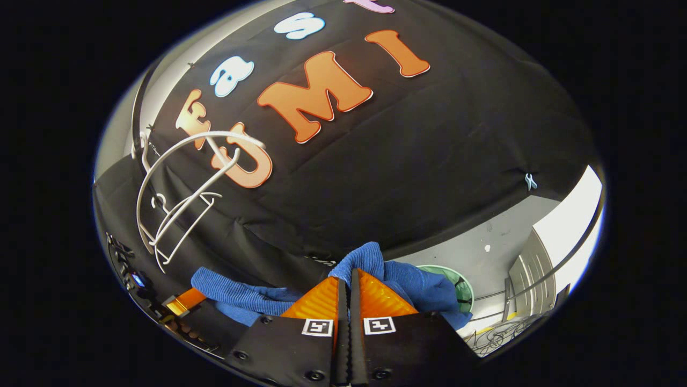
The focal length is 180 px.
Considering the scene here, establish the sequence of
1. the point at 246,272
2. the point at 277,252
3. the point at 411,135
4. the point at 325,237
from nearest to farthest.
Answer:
1. the point at 411,135
2. the point at 246,272
3. the point at 277,252
4. the point at 325,237

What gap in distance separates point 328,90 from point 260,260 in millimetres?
1001

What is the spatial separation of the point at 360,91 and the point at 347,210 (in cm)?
62.8

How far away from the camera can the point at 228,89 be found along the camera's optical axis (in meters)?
0.467

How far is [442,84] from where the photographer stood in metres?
0.503

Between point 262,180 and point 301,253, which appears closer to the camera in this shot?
point 262,180

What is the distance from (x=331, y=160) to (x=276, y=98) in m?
0.373

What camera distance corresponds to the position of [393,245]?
3.562 ft

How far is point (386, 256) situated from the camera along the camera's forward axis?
3.914ft

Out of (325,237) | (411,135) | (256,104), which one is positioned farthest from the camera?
(325,237)

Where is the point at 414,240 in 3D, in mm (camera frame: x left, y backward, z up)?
(-462, -1049, -320)

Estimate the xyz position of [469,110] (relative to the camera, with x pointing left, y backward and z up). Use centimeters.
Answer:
(-59.3, -56.1, 46.7)

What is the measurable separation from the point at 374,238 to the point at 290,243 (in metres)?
0.522

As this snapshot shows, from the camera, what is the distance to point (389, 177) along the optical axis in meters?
0.766

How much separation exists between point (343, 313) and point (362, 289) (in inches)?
1.23

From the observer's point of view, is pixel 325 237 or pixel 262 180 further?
pixel 325 237

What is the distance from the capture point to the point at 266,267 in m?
0.847

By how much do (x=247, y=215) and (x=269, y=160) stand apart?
1.415 ft

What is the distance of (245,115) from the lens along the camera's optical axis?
543mm

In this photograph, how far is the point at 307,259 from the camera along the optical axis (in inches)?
40.91

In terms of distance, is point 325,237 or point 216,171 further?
point 325,237

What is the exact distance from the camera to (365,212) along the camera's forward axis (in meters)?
0.890

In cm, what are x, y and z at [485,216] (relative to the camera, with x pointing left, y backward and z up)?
(-97.1, -89.2, -14.8)
